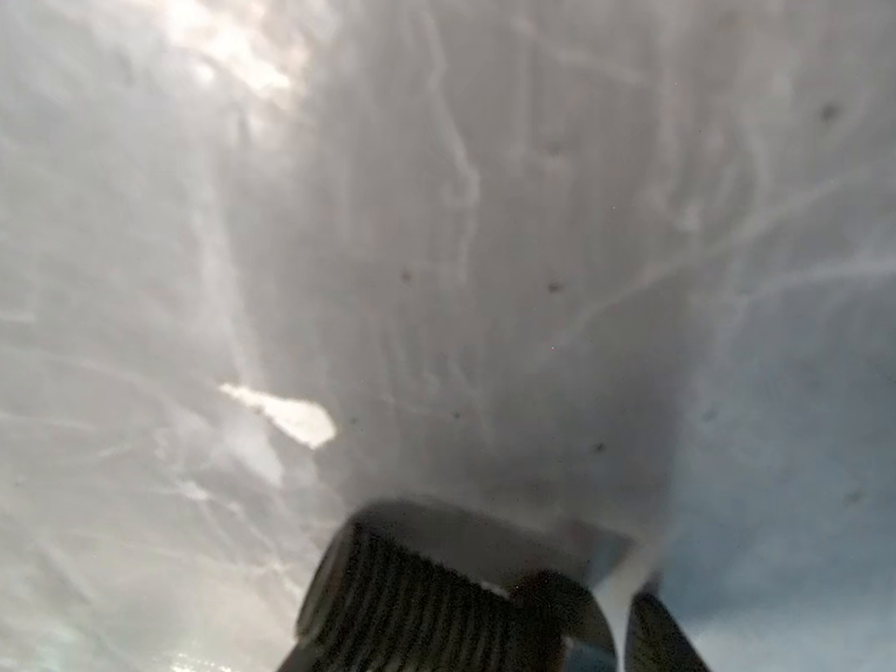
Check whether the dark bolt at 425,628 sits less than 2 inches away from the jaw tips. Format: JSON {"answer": true}
